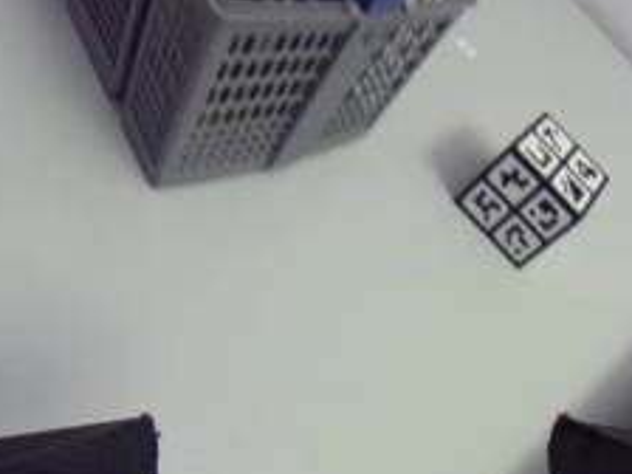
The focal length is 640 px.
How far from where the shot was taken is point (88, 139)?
31.0 cm

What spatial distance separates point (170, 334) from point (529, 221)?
213 millimetres

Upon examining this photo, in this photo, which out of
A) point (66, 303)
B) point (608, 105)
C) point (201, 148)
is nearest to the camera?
point (66, 303)

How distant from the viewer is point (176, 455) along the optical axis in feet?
0.81

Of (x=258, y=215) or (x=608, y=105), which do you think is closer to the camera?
(x=258, y=215)

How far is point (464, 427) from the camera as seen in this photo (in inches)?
12.10

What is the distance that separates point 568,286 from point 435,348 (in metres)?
0.13

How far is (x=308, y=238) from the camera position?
333 mm

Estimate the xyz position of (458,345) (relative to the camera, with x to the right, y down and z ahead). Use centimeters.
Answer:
(7.6, 5.8, 33.4)

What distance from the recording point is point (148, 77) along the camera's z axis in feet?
0.93

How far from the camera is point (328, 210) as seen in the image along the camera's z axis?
348 millimetres

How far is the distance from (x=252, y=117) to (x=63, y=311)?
12.1 cm

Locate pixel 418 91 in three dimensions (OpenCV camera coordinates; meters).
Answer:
(0.071, -0.102, 0.438)

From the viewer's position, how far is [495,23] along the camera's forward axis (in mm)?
543

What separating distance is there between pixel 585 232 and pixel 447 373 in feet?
0.60

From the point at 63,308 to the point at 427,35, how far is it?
0.21m

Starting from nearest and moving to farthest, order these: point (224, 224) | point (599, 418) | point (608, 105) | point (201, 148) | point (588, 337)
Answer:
1. point (201, 148)
2. point (224, 224)
3. point (599, 418)
4. point (588, 337)
5. point (608, 105)

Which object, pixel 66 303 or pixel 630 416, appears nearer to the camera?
pixel 66 303

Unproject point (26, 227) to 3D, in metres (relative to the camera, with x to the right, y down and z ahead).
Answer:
(-0.132, -0.006, 0.272)

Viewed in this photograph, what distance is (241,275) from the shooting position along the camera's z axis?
0.998ft

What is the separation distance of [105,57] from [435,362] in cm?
23.5

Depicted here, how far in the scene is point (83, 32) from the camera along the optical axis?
337mm

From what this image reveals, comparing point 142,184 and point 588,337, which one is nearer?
point 142,184
